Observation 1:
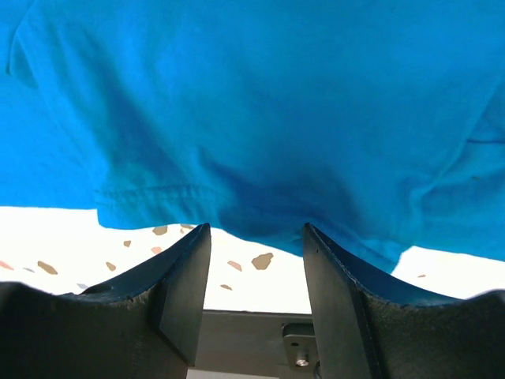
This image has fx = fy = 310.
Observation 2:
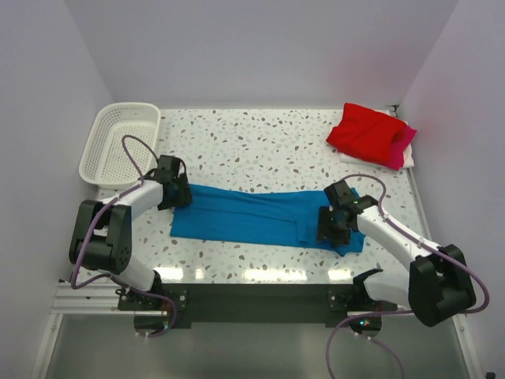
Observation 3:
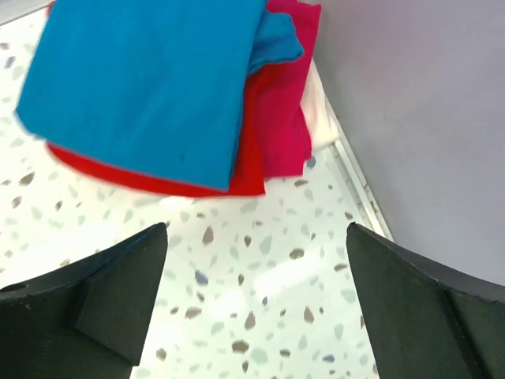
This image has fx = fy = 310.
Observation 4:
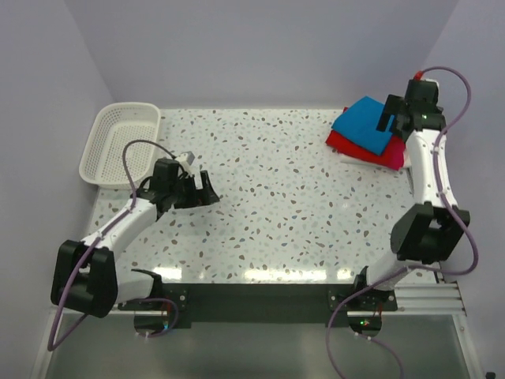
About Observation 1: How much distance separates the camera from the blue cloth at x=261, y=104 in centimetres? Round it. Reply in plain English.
Maybe 12 cm.

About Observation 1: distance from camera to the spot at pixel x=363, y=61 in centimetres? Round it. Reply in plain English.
The spot at pixel x=363, y=61 sits about 11 cm away.

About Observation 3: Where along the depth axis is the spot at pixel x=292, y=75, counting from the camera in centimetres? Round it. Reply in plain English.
I'd estimate 34 cm.

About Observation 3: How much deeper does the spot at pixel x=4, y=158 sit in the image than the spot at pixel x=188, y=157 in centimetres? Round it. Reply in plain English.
Roughly 8 cm farther from the camera.

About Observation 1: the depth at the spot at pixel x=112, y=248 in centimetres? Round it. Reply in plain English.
I'd estimate 21 cm.

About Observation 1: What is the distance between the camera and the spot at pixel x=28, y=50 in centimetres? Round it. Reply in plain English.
The spot at pixel x=28, y=50 sits about 11 cm away.

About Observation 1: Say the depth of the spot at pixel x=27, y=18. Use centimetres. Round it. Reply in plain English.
The depth is 11 cm.

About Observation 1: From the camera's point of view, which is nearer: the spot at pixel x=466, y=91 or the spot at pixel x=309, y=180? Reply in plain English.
The spot at pixel x=466, y=91, I think.

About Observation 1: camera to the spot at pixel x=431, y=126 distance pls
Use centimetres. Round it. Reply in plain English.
Its depth is about 12 cm.

